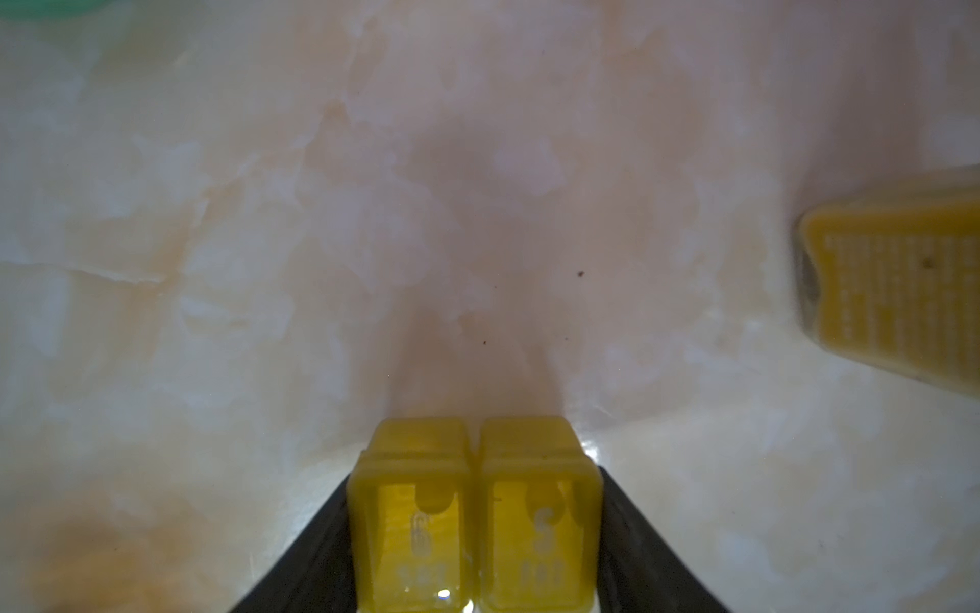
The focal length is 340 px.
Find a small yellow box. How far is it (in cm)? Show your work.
Location: (410, 486)
Edge pixels: (349, 516), (471, 515)
Span in pixels = √((471 − 349)² + (516 − 515)²) = 122 px
Physical span ≈ 2.7 cm
Distance from the camera = focal length × physical span / span in pixels = 340 × 2.7 / 122 = 7.5 cm
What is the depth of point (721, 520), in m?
0.12
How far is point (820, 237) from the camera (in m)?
0.10
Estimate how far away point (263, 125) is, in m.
0.10
